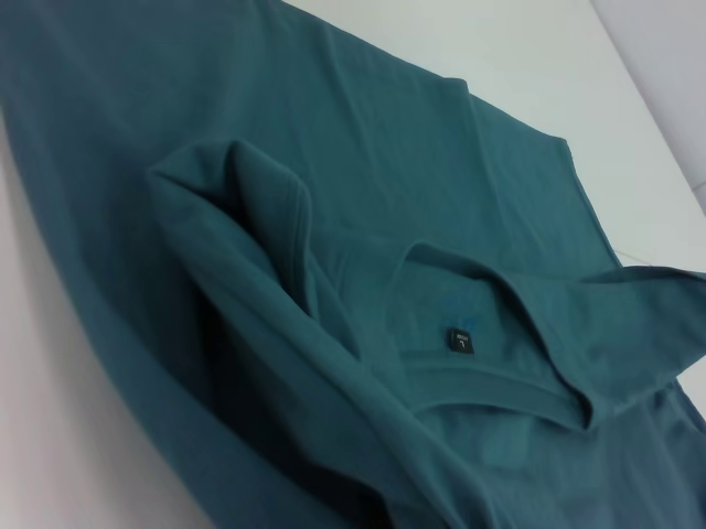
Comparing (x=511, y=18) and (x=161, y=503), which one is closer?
(x=161, y=503)

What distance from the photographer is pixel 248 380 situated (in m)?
0.27

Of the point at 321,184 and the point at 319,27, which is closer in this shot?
the point at 321,184

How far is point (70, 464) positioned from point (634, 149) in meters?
0.79

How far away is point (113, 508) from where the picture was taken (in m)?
0.21

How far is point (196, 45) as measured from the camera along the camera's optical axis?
14.15 inches

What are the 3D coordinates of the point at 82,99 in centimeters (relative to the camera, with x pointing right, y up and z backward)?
(-11.2, 7.2, -28.8)

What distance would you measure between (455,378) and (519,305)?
80mm

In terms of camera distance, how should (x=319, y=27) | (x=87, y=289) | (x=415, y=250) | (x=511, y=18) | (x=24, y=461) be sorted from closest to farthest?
(x=24, y=461) → (x=87, y=289) → (x=415, y=250) → (x=319, y=27) → (x=511, y=18)

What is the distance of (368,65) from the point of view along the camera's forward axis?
1.566 ft

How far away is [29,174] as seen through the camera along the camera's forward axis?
0.832 feet

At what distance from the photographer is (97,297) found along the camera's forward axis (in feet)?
0.80

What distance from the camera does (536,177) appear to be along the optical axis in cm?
57.7

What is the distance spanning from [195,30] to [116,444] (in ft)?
0.77

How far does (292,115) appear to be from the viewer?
1.269ft

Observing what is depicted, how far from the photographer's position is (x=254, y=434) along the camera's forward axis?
0.26 meters

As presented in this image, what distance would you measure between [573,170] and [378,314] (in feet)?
1.22

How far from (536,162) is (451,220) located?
0.614 feet

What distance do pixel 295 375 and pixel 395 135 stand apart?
248 millimetres

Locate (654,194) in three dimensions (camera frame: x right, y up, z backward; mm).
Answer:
(360, 87, -791)

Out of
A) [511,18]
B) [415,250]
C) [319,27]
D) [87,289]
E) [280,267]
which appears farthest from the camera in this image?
[511,18]

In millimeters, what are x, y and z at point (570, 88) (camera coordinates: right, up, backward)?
(261, 210, -786)

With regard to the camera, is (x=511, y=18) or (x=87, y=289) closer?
(x=87, y=289)
